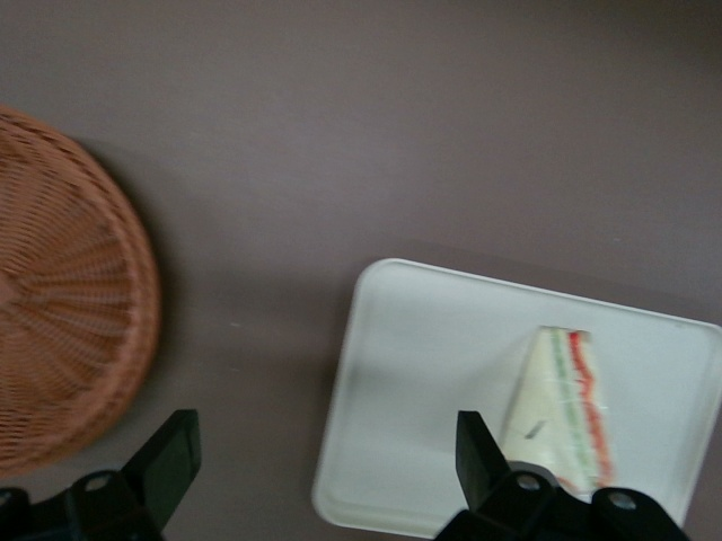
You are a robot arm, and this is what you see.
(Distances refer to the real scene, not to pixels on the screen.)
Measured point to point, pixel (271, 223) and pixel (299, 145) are three inches apart.
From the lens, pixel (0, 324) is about fifteen inches away.
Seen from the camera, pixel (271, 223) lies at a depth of fifteen inches.
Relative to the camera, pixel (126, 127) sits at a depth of fifteen inches.
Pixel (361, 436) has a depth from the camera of sixteen inches.
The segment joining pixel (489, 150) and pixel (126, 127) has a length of twelve inches.
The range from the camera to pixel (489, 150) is sixteen inches.
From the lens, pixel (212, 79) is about fifteen inches away.
